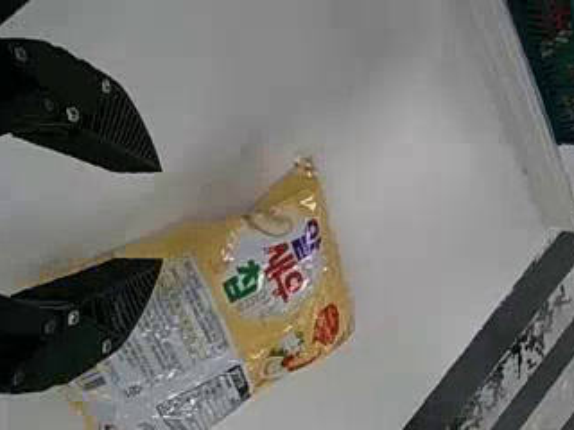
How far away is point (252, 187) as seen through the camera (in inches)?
12.95

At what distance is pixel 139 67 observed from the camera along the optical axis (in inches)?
10.53

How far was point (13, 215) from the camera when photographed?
254 millimetres

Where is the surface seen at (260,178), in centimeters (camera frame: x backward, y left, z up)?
(-33.0, 2.2, 3.1)

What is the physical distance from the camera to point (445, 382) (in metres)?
1.93

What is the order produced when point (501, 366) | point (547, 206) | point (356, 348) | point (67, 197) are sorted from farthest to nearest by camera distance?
point (501, 366) > point (547, 206) > point (356, 348) > point (67, 197)

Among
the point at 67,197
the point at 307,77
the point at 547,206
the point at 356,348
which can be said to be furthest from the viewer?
the point at 547,206

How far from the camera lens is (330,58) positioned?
0.33 meters

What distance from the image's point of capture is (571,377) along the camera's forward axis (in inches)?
104.03

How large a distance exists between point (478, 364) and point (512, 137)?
6.334ft

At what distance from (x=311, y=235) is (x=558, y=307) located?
259.2cm

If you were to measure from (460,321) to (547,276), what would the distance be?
2.02 m

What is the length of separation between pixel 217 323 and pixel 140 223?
95 mm

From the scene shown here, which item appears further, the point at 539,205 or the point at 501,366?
the point at 501,366

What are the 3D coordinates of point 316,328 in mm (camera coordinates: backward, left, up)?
(-328, -25, -96)

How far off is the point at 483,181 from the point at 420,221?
4.14 inches

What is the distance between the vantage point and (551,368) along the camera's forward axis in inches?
97.14

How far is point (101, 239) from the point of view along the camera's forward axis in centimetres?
28.3

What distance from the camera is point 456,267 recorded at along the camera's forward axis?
19.21 inches

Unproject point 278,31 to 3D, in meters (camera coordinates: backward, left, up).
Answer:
(-0.306, 0.007, 0.145)

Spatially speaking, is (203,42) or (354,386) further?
(354,386)

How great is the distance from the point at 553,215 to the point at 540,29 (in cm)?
25.8

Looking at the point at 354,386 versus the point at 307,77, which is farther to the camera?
the point at 354,386
